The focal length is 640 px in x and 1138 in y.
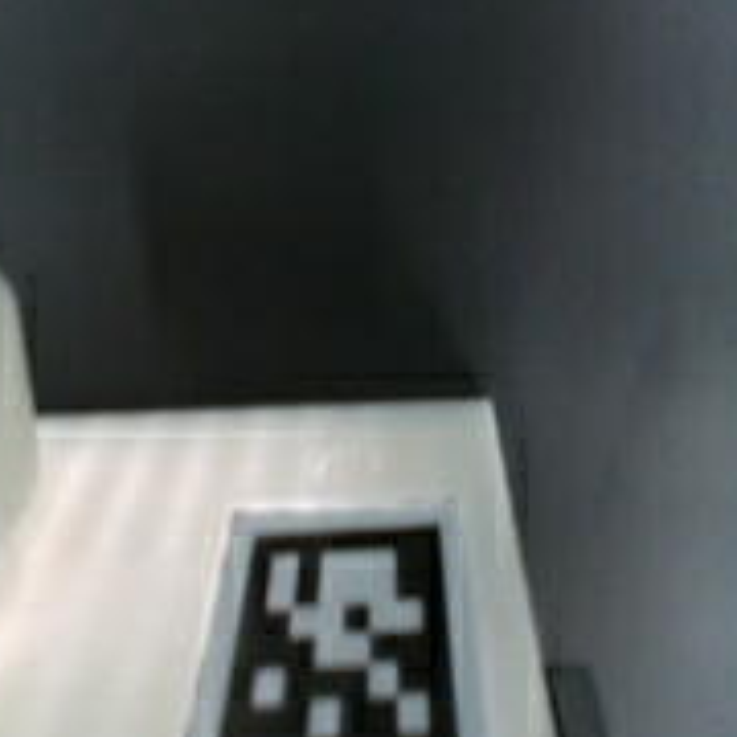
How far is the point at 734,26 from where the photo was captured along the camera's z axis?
0.234 ft

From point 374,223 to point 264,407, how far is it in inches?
0.79

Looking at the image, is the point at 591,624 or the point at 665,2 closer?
the point at 665,2

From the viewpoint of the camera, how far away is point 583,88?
0.073 m

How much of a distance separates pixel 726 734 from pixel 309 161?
0.255ft

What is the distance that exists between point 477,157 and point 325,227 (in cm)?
1.9

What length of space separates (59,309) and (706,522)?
0.086 metres

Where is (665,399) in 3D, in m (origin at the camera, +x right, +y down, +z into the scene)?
(0.039, 0.002, 0.082)

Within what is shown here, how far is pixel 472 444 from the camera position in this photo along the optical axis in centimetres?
7.9

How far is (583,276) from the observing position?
0.079 meters

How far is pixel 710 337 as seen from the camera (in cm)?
8.0

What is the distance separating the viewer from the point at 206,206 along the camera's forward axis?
7.8 centimetres

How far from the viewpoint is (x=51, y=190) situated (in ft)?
0.257

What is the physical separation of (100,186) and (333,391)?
31 mm

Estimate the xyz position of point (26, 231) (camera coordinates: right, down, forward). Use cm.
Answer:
(-4.1, -0.9, 8.0)

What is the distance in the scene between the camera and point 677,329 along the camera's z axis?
0.080 meters

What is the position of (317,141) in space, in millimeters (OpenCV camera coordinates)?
(-6, -15, 76)

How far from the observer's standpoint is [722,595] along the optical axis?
0.293 ft
